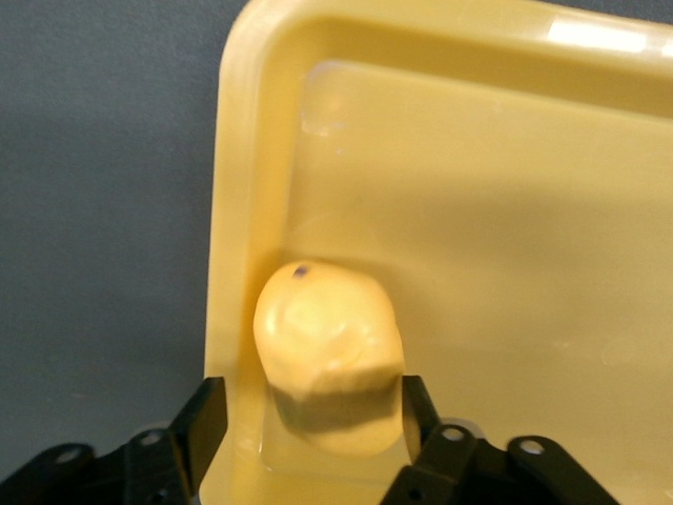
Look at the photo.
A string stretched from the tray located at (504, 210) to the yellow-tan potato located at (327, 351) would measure 98 mm.
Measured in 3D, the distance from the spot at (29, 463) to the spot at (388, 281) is 138 mm.
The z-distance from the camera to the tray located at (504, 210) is 177 mm.
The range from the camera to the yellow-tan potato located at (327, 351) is 147 mm.
